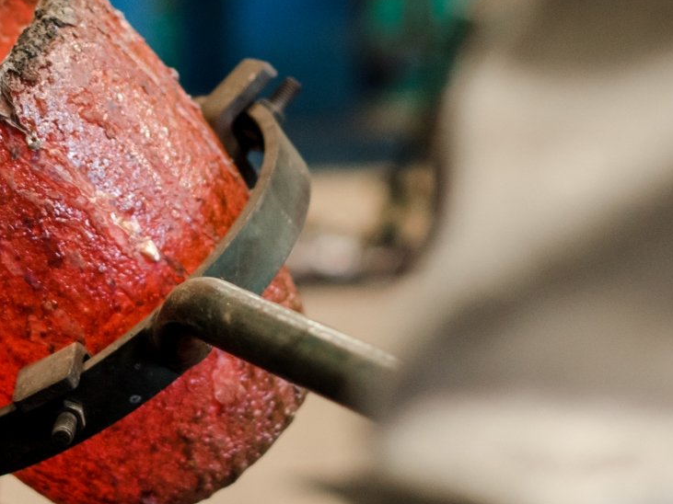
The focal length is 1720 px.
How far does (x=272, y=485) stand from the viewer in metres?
3.55

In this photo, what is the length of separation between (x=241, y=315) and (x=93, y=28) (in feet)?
0.65

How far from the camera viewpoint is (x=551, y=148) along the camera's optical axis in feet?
1.47

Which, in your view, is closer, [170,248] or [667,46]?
[667,46]

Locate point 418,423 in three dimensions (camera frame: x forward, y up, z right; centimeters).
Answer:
(44, -4, 2)

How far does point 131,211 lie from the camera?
0.86 m

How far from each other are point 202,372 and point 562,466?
0.48m

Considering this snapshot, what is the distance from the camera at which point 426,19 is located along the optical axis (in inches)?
271

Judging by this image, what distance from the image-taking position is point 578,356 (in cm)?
43

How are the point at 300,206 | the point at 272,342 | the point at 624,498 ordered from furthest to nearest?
the point at 300,206 > the point at 272,342 > the point at 624,498

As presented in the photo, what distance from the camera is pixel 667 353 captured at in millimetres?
427

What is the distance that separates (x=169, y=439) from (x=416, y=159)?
492 cm

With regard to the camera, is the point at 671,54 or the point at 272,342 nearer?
the point at 671,54

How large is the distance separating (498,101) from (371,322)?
13.5 feet

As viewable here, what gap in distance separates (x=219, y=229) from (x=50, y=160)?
0.37 feet

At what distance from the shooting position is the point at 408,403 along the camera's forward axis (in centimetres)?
44

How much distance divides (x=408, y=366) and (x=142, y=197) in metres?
0.45

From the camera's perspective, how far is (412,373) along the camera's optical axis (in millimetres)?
444

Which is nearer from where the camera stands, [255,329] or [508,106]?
[508,106]

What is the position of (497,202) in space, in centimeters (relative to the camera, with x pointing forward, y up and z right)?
(45, 1, 4)

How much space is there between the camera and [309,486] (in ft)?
1.67

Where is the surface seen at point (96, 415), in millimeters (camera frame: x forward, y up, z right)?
(822, -79, -116)

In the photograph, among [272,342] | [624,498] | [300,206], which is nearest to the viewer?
[624,498]
